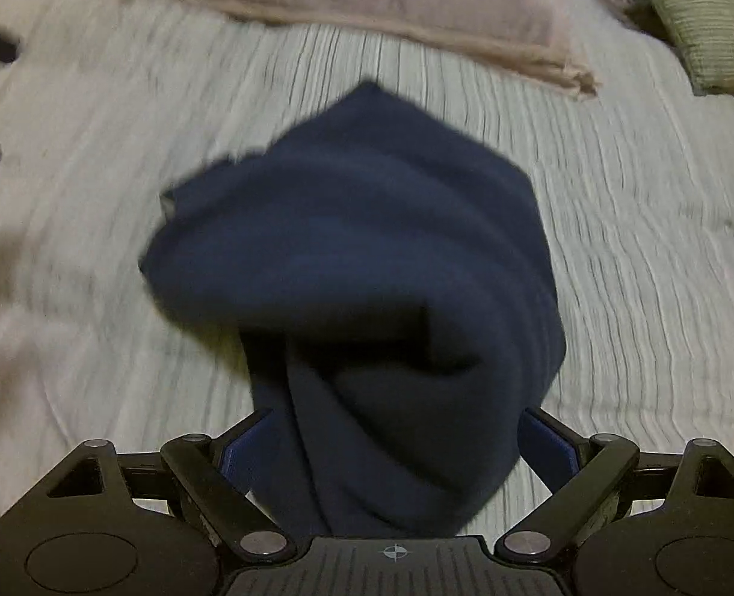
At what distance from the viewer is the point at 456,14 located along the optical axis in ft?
1.669

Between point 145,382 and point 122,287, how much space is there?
8.0 centimetres

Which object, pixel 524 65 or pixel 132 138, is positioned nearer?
pixel 132 138

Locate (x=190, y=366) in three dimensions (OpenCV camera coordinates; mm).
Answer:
(-121, 46, 289)

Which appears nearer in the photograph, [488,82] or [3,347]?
[3,347]

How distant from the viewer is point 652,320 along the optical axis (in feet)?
1.296

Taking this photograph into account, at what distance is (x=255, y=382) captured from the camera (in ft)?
0.945

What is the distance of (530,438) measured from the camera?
10.8 centimetres

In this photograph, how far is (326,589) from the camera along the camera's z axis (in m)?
0.048

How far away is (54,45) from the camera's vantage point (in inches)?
15.26

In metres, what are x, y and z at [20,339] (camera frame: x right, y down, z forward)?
(-0.265, 0.029, 0.267)

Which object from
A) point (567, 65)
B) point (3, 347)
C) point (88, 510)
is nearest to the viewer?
point (88, 510)

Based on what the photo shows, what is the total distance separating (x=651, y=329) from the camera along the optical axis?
38.9 cm

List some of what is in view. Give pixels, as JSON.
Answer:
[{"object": "garment", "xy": [359, 263]}]

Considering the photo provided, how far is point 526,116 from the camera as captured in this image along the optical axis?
0.506 meters

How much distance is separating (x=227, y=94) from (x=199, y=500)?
45.9 centimetres

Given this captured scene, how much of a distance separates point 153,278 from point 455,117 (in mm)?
363
